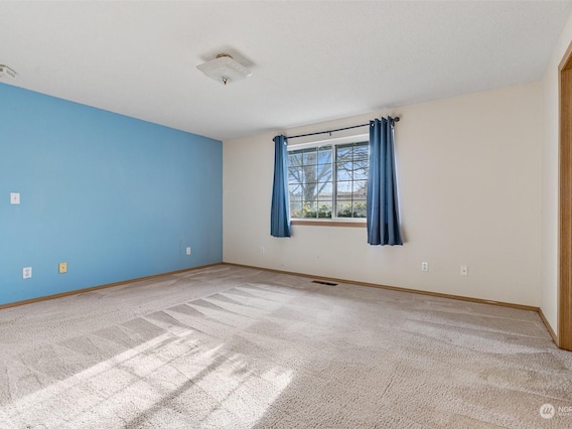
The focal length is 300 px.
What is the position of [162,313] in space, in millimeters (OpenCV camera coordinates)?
(-1194, 961, 2972)

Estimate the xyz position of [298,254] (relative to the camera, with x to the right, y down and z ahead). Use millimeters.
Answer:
(198, 617, 4712)

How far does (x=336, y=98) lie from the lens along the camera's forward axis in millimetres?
3454

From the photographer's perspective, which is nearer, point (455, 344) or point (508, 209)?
point (455, 344)

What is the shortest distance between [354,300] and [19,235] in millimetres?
3640

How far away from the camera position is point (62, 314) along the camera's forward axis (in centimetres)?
293

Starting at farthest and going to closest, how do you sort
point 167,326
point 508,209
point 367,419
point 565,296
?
point 508,209 → point 167,326 → point 565,296 → point 367,419

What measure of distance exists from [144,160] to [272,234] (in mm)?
2150

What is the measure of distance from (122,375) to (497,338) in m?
2.70

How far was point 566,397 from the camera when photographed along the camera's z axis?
159 cm

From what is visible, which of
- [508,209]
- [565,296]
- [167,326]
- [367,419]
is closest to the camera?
[367,419]

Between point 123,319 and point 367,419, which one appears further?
point 123,319

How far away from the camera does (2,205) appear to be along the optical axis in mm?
3115

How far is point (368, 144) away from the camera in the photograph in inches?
163

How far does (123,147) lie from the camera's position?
414 centimetres

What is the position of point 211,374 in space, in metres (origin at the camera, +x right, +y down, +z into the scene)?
(-0.45, 0.98, 1.88)

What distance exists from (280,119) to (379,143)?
1.42 m

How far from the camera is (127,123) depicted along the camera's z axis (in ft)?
13.7

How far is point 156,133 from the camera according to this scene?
4.55 meters

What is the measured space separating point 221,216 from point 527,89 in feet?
15.2

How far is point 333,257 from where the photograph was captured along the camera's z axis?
4.35m

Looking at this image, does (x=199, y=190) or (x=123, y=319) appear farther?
(x=199, y=190)

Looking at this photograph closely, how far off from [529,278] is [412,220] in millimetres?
1267
